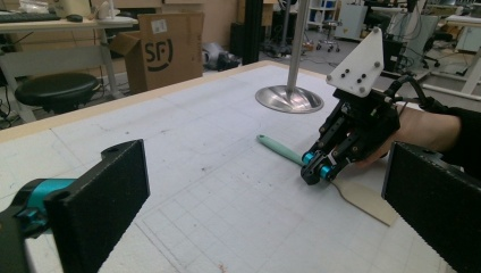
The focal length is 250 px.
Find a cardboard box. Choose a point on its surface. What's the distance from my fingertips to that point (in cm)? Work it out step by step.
Where the fingertips would meet: at (261, 152), depth ≈ 11.4 cm
Cardboard box: at (161, 49), depth ≈ 168.1 cm
Forward = object depth − fingertip depth = 168.1 − 11.4 = 156.7 cm
Right of the fingertips ≈ -55.1 cm
Down from the fingertips ≈ -60.2 cm
Distance = √(forward² + right² + down²) = √(156.7² + (-55.1)² + (-60.2)²) = 176.7 cm
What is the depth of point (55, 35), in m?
1.70
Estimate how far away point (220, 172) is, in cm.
32.4
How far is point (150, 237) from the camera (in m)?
0.24
